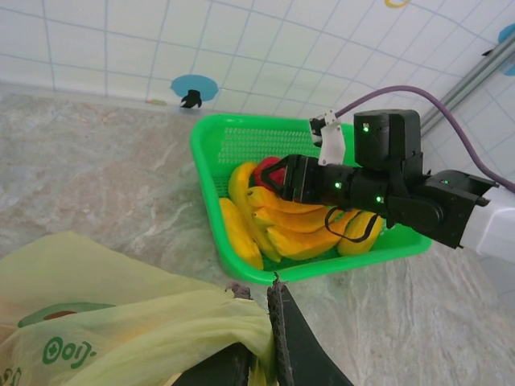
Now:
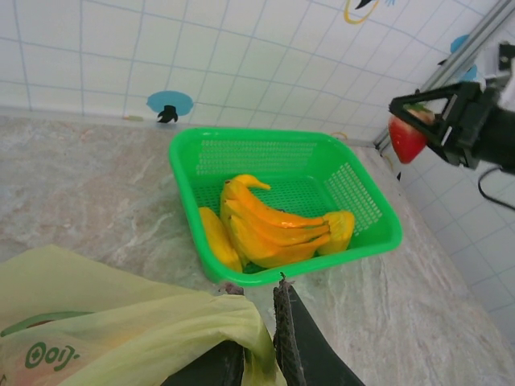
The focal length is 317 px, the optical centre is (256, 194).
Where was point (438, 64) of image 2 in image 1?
[483, 55]
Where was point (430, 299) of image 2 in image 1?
[458, 307]
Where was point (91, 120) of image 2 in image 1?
[114, 102]
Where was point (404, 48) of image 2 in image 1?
[447, 36]
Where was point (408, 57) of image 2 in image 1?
[450, 46]
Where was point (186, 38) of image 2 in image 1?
[214, 19]
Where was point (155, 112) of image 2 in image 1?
[179, 97]
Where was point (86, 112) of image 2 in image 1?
[109, 94]
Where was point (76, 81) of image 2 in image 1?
[99, 61]
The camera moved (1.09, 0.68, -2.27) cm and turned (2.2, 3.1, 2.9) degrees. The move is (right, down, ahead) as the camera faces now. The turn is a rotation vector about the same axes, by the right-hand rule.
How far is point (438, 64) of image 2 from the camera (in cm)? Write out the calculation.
Match in image 1: (483, 55)
Lens distortion: small
Corrected for the turn = (483, 55) rotated by (-2.2, -3.1, -2.9) degrees = (448, 64)
Disparity in x = 448 - 438 = 10 px
Pixels from centre = 448 - 256 = 192 px
Depth = (focal length * move right - pixels from centre * move ahead) / disparity = (317 * 1.09 - 192 * (-2.27)) / 10 = (345.53 - (-435.84)) / 10 = 781.37 / 10 = 78.1 cm
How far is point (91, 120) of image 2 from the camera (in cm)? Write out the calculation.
Match in image 1: (114, 102)
Lens distortion: small
Corrected for the turn = (114, 102) rotated by (-2.2, -3.1, -2.9) degrees = (90, 121)
Disparity in x = 90 - 91 = -1 px, too small to triangulate
Depth ≈ 56.4 cm
